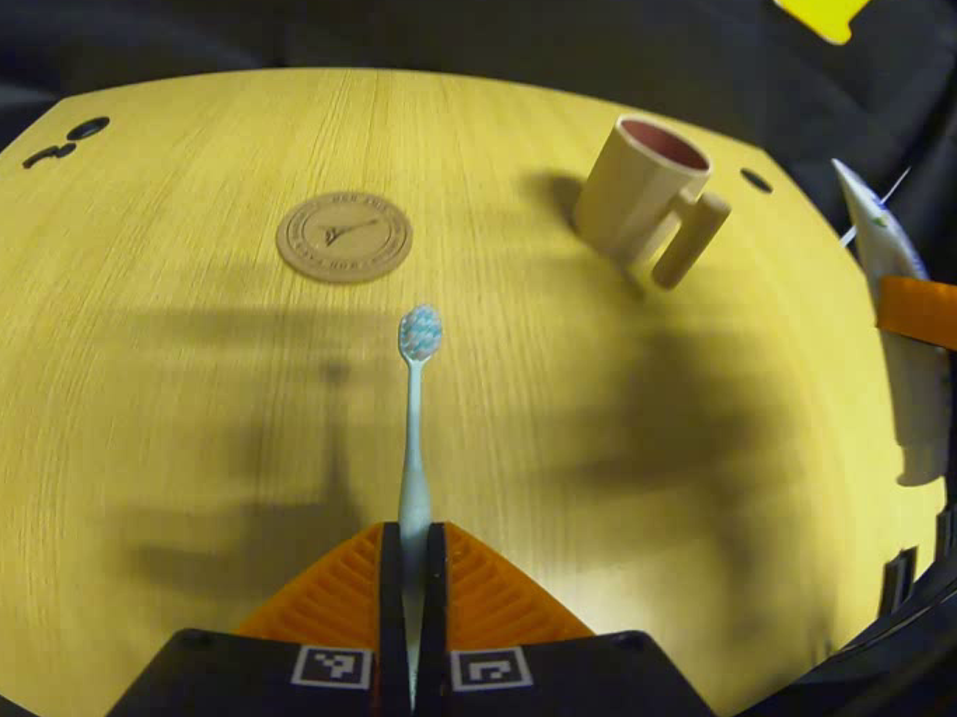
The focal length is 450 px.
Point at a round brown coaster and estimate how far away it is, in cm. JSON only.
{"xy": [343, 237], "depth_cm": 28.6}
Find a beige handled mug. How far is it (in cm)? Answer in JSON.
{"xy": [645, 198], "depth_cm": 25.4}
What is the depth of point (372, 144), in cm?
36.2
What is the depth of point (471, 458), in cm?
20.9
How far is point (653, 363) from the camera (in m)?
0.255
